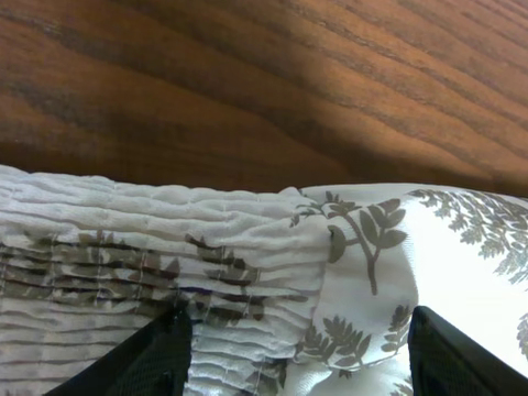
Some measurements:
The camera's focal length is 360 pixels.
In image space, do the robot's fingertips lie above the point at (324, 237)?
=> no
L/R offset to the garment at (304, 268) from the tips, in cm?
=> right 0.4 cm
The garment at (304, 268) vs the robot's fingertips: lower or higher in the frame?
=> higher
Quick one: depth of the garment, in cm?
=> approx. 9.6 cm
